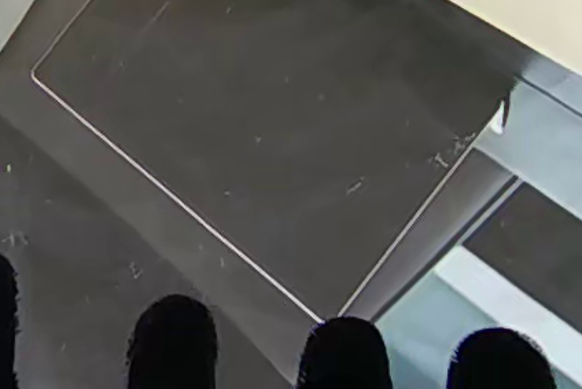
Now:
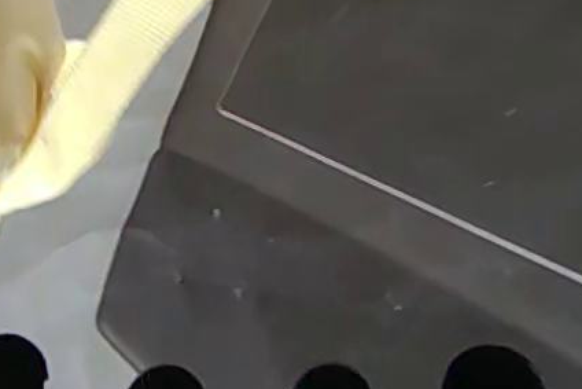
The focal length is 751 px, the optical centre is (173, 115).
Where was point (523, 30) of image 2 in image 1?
[286, 76]
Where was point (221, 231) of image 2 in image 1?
[8, 182]
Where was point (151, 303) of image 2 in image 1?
out of view
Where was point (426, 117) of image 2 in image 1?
[196, 127]
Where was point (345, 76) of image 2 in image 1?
[142, 74]
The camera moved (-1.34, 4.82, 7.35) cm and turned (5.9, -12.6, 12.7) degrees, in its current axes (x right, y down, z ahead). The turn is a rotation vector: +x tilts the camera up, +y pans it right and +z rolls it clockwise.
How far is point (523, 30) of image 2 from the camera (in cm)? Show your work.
In image 1: (286, 76)
Lens distortion: small
Without the rotation = (286, 76) rotated by (-5.9, 12.6, -12.7) degrees = (458, 109)
Parallax in y = 109 - 30 = 79 px
Pixels from centre = 109 - 115 = -6 px
Depth = (focal length * move down - pixels from centre * move ahead) / parallax = (751 * 4.82 - (-6) * 7.35) / 79 = (3619.82 - (-44.1)) / 79 = 3663.92 / 79 = 46.4 cm
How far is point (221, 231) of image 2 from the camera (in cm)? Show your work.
In image 1: (8, 182)
Lens distortion: small
Without the rotation = (8, 182) rotated by (-5.9, 12.6, -12.7) degrees = (200, 275)
Parallax in y = 275 - 231 = 44 px
Pixels from centre = 275 - 115 = 160 px
Depth = (focal length * move down - pixels from centre * move ahead) / parallax = (751 * 4.82 - 160 * 7.35) / 44 = (3619.82 - 1176) / 44 = 2443.82 / 44 = 55.5 cm
